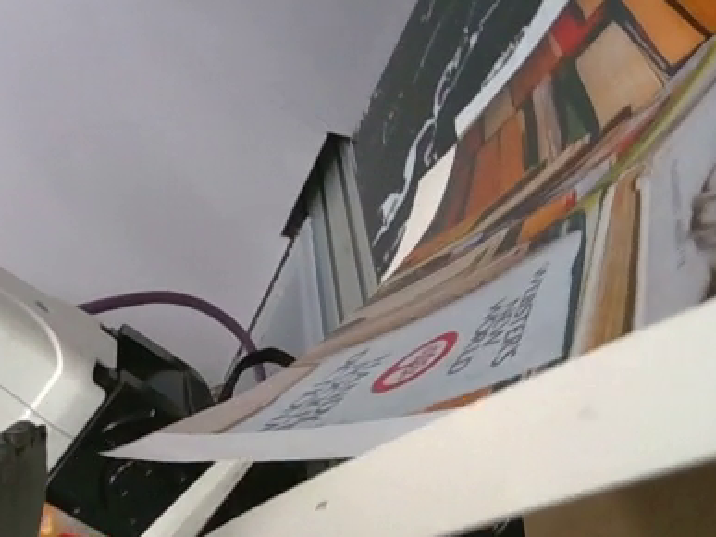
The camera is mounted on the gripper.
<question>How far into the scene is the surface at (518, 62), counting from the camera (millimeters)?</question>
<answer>371mm, roughly.</answer>
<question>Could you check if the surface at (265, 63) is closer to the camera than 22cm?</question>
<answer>no</answer>
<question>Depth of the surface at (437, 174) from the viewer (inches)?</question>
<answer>The surface at (437, 174) sits about 16.4in away.</answer>
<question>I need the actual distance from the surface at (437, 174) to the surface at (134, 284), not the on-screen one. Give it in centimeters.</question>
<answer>It comes to 32.1cm.</answer>
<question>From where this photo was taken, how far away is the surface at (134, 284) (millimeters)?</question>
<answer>643mm, roughly.</answer>
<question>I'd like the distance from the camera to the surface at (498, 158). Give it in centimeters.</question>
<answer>Around 36.1cm.</answer>
